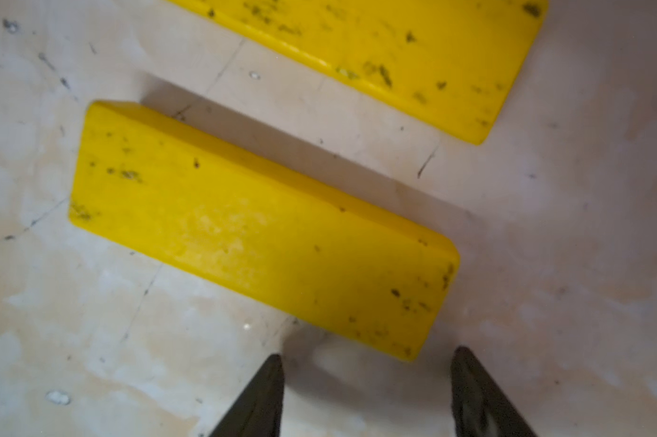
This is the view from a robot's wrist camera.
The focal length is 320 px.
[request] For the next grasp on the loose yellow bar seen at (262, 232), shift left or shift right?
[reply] I'm going with left.
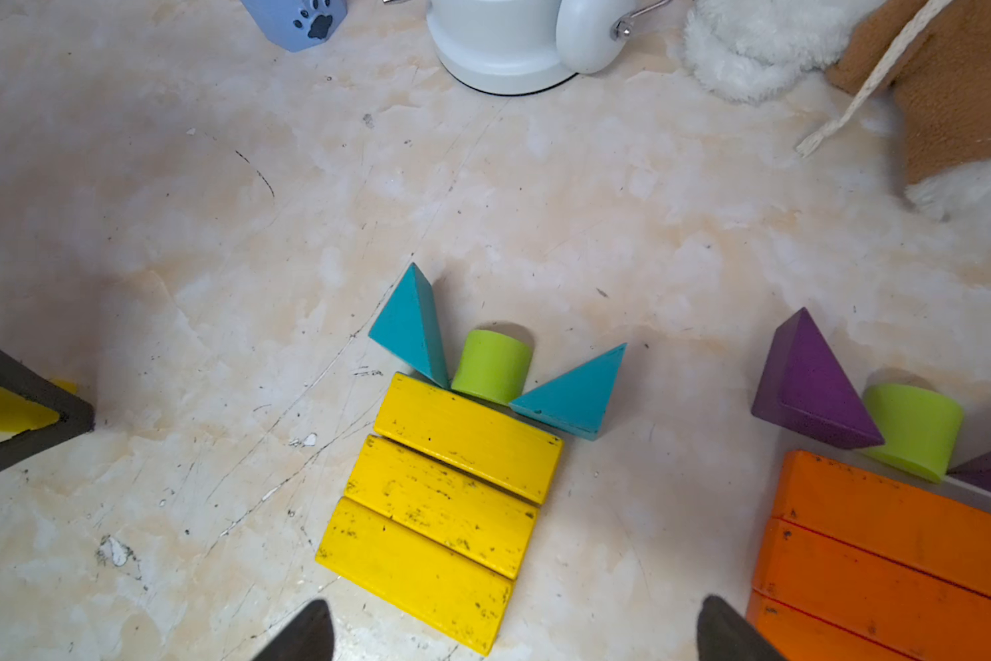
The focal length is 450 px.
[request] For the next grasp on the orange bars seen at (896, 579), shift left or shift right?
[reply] I'm going with right.
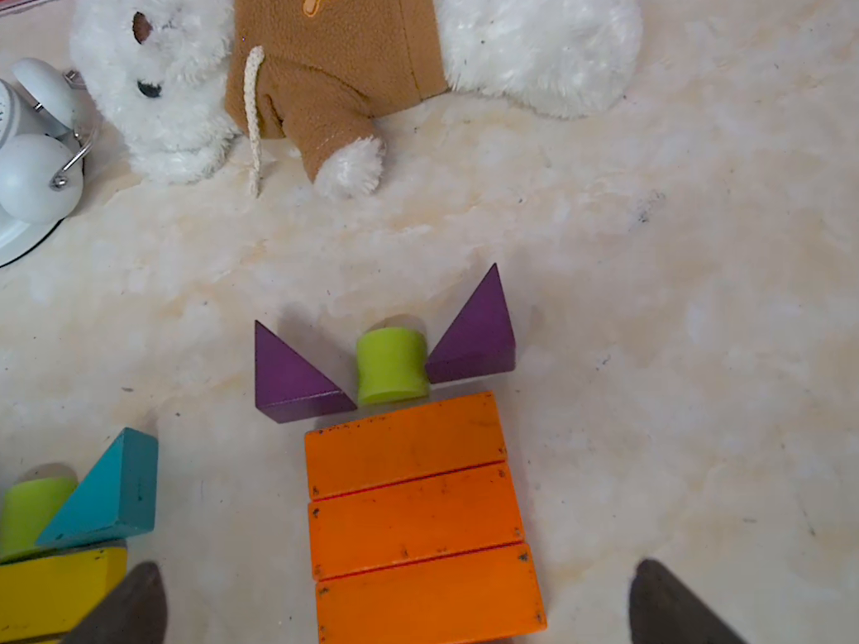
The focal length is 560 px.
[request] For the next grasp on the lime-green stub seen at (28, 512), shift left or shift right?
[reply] I'm going with left.
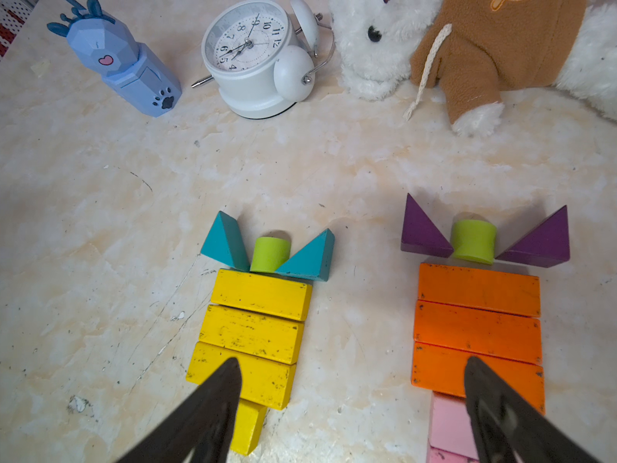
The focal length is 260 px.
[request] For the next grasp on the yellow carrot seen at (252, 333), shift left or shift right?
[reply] I'm going with left.
